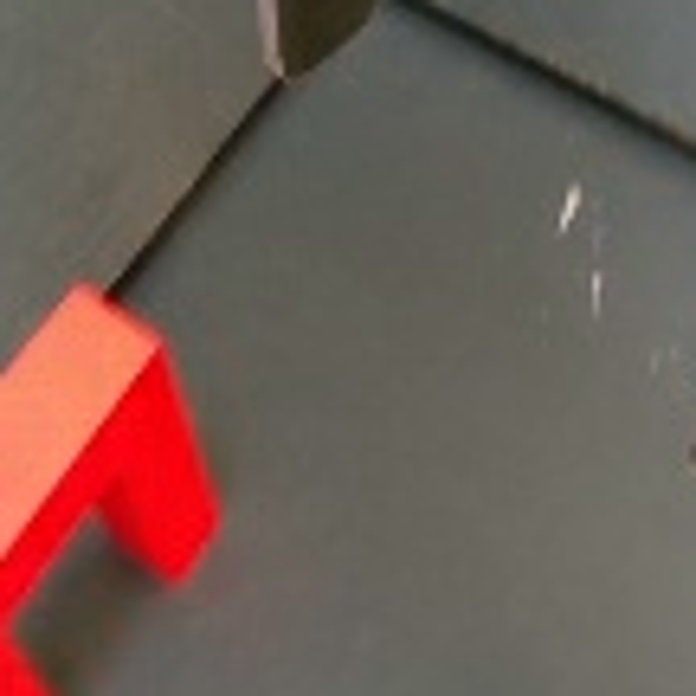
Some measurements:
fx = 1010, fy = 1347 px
Input: Report the depth difference of the spot at pixel 480,138 with respect to the spot at pixel 54,480. Answer in a sentence.
Output: The extra depth of the spot at pixel 480,138 over the spot at pixel 54,480 is 0.136 m.
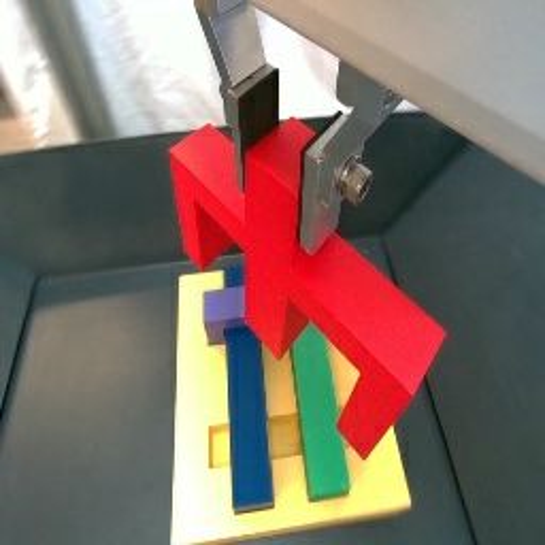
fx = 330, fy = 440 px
Input: Report the depth difference of the spot at pixel 260,467 with respect to the spot at pixel 405,333. Answer in a sentence.
Output: The extra depth of the spot at pixel 260,467 over the spot at pixel 405,333 is 0.161 m.
